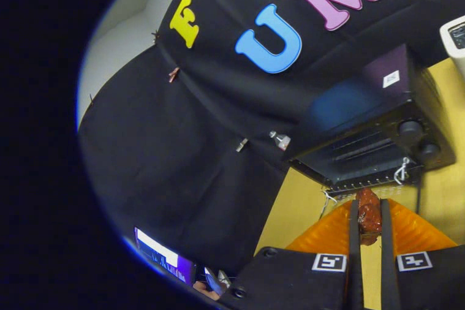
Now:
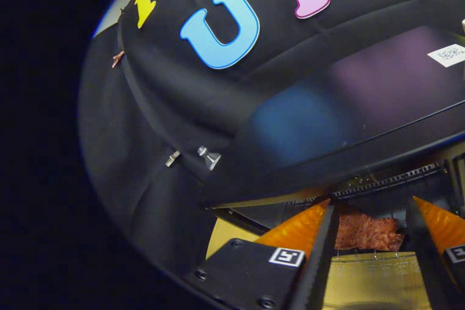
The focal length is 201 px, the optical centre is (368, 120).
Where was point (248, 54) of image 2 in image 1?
[297, 60]
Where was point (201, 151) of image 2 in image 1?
[272, 134]
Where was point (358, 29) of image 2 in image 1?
[376, 33]
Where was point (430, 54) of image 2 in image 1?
[384, 78]
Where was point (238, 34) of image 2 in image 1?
[285, 46]
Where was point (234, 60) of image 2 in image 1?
[287, 66]
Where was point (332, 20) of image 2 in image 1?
[355, 28]
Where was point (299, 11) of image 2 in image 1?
[328, 25]
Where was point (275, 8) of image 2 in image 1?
[308, 24]
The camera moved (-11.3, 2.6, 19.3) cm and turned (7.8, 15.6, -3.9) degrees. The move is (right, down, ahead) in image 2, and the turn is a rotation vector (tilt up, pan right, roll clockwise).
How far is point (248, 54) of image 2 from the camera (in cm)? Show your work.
In image 1: (297, 60)
Lens distortion: too large to triangulate
Estimated depth ≈ 55.5 cm
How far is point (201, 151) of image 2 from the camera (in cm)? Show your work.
In image 1: (272, 134)
Lens distortion: too large to triangulate
Estimated depth ≈ 37.8 cm
